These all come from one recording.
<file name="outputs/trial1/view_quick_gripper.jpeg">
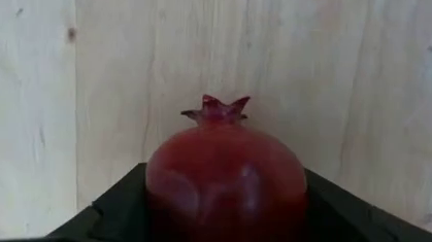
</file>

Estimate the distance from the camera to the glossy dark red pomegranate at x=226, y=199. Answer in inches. 3 in.
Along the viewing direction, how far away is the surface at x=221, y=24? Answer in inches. 4 in.
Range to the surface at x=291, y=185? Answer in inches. 3 in.
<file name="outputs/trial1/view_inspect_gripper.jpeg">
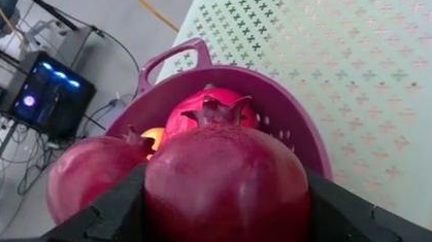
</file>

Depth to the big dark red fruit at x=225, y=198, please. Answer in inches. 3 in.
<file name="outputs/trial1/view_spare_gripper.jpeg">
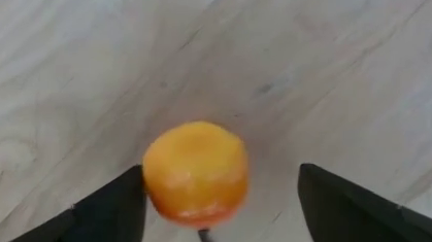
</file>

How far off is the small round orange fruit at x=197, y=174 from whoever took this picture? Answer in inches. 4 in.
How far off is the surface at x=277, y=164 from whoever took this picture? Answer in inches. 5 in.
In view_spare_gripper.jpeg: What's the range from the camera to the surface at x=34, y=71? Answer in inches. 4 in.
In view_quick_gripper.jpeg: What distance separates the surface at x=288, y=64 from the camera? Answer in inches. 4 in.
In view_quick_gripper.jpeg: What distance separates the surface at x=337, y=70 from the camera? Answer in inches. 4 in.
